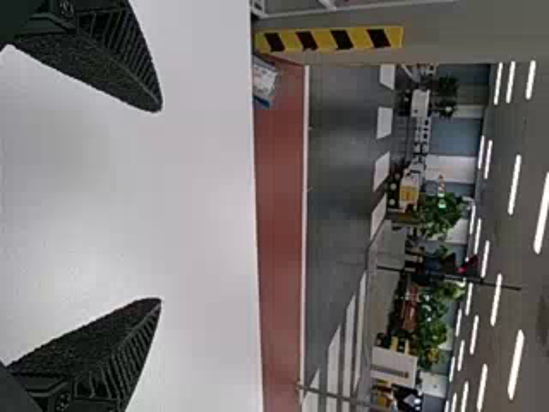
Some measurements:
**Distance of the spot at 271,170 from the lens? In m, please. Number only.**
2.44

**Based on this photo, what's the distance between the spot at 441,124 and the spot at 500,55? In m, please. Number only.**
10.30

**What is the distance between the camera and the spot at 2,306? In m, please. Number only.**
0.21

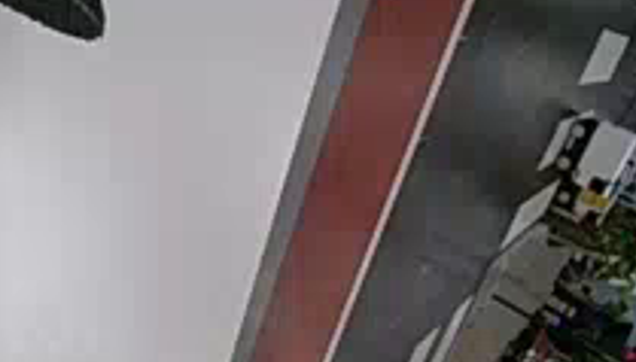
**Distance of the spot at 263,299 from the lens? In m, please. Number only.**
2.57

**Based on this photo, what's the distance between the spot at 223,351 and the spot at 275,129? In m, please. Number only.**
0.22

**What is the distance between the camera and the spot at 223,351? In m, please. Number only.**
0.58

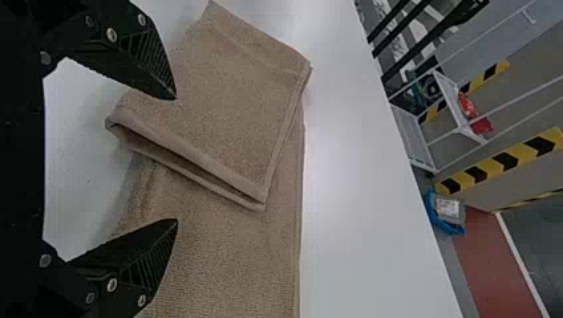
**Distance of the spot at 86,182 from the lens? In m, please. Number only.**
0.23

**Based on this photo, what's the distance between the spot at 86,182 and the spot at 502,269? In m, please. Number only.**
2.67

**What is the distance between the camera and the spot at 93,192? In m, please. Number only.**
0.23

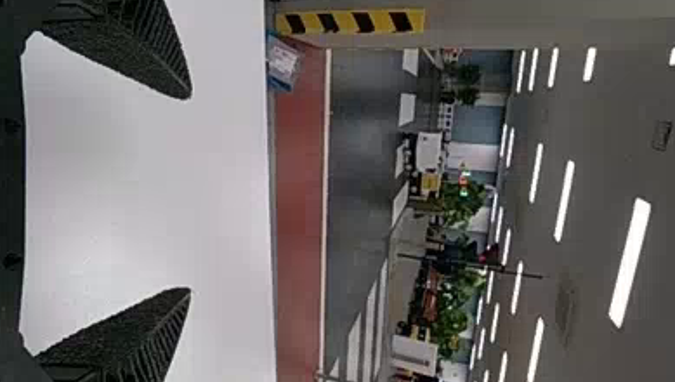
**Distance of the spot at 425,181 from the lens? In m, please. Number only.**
8.20

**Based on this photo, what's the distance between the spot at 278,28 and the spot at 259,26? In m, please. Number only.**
1.82

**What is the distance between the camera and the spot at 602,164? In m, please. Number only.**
4.50

